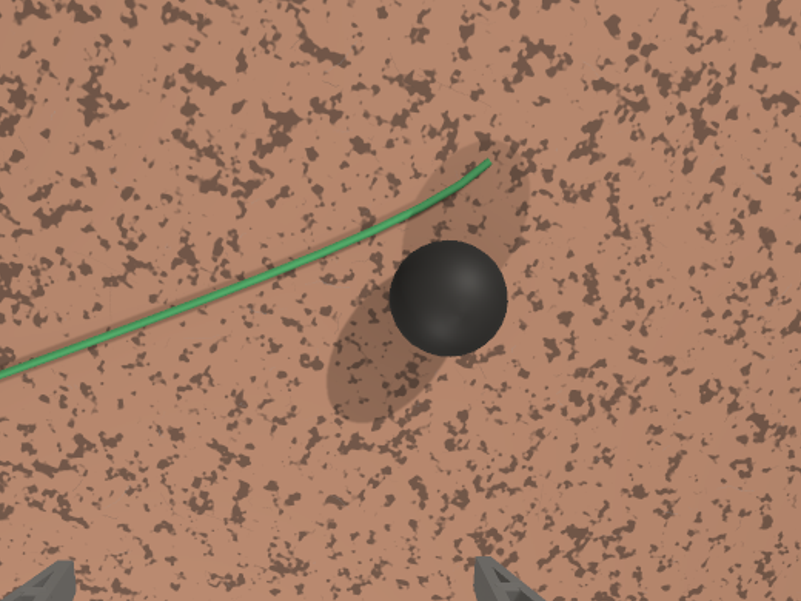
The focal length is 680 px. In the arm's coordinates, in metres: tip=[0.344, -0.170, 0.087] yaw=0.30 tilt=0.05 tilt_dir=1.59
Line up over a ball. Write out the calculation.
Ball: at (449, 298)
Where the gripper would land: (285, 363)
Error right in the picture ≈ 0.052 m
Error up in the picture ≈ 0.036 m
Picture right, in the arm's axes = (cos(yaw), sin(yaw)) = (cos(0.30), sin(0.30)) = (0.955, 0.296)
Picture up, in the arm's axes = (-sin(yaw), cos(yaw)) = (-0.296, 0.955)
Move = error right × picture right + error up × picture up = 0.052 × (0.955, 0.296) + 0.036 × (-0.296, 0.955) = (0.039, 0.050) m
Goal = tip + move = (0.344, -0.170) + (0.039, 0.050) = (0.383, -0.120) m
Distance to move = √(0.039² + 0.050²) = 0.063 m
Lined up before moving (within 0.02 m)? 0.063 ≥ 0.02, so no
